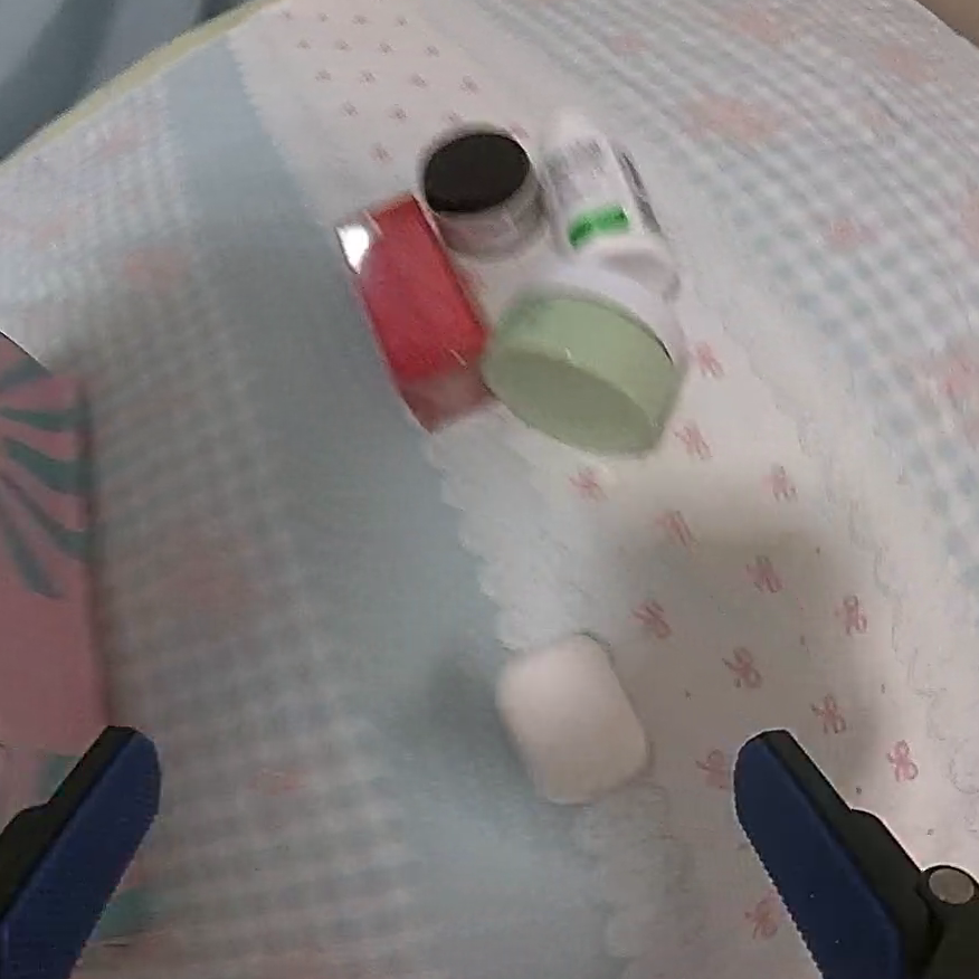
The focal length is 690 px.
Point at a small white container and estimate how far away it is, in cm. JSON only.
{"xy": [570, 723], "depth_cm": 24.3}
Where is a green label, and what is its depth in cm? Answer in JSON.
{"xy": [604, 220], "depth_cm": 25.8}
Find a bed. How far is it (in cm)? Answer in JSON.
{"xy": [944, 449], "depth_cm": 22.9}
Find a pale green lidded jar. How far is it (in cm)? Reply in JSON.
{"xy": [581, 377], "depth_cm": 22.7}
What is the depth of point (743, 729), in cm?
22.5
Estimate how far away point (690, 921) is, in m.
0.206
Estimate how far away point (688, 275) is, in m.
0.286
